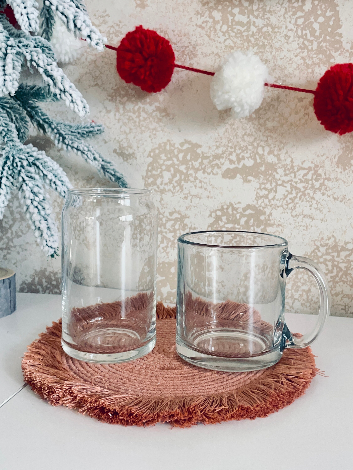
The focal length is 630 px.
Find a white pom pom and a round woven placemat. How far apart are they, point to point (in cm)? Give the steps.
White pom pom: pixel (239, 83), depth ≈ 57.0 cm
Round woven placemat: pixel (163, 383), depth ≈ 46.3 cm
Gap in the image plane ≈ 25.5 cm
Depth gap = 57.0 - 46.3 = 10.7 cm
Total distance = sqrt(gap in the image plane^2 + depth gap^2) = sqrt(25.5^2 + 10.7^2) = 27.7 cm
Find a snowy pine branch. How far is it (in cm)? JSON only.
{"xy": [74, 139], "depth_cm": 61.8}
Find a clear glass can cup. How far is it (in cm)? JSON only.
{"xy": [108, 274], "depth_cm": 53.2}
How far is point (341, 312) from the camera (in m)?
0.630
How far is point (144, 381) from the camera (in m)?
0.465
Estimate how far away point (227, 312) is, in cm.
50.4
